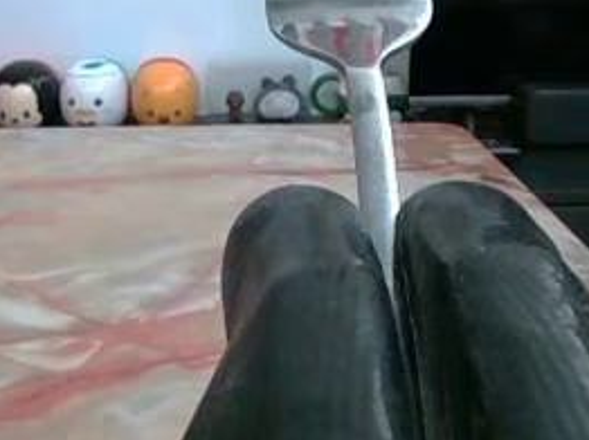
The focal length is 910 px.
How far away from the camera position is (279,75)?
1504 mm

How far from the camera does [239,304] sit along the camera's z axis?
0.273 ft

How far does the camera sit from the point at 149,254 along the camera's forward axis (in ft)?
1.585

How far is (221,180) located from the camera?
61.9 centimetres

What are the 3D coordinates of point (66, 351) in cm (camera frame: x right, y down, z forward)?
(-9.7, 5.7, 37.7)

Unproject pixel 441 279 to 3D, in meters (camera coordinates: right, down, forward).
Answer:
(0.013, 0.005, 0.077)

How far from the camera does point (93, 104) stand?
4.534ft

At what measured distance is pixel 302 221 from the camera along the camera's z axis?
9.0 cm

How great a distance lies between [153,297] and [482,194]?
0.348 meters

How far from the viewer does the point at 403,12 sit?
0.124 m

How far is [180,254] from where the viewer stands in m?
0.483

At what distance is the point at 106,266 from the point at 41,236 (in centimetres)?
6.3

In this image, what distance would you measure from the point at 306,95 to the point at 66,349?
1.158 meters

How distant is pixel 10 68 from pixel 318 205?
140.2cm

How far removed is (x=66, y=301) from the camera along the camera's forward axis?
1.398 feet

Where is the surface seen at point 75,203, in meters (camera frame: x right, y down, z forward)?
(-0.140, -0.009, 0.573)
